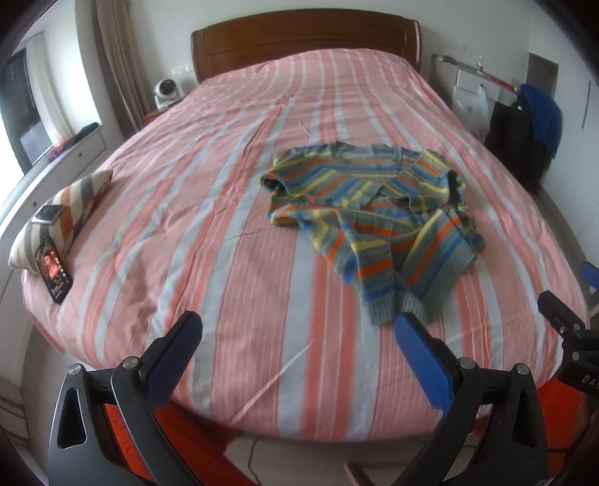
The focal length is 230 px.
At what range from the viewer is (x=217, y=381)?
9.08 inches

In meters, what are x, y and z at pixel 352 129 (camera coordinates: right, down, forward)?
(0.152, -0.326, 0.565)

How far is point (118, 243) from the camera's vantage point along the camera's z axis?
1.126 ft

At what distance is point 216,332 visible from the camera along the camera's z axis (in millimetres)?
263

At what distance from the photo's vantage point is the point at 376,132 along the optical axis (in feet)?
1.81

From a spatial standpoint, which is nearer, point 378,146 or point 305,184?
point 305,184

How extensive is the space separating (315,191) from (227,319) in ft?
0.80

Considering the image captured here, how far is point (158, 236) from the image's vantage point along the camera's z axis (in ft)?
1.14

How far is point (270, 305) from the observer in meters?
0.28

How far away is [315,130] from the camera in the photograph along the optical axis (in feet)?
1.86

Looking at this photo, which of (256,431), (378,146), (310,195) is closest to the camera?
(256,431)

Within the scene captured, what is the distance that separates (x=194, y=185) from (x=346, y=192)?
30.0 cm

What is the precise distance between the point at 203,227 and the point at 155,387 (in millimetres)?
318

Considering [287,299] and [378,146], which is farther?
[378,146]

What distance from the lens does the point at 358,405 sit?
0.20 m

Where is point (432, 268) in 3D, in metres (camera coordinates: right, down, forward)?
(0.185, 0.027, 0.277)

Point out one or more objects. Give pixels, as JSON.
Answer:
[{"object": "striped cushion", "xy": [68, 210]}, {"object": "phone", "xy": [52, 269]}]

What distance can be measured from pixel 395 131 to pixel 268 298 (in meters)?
0.58
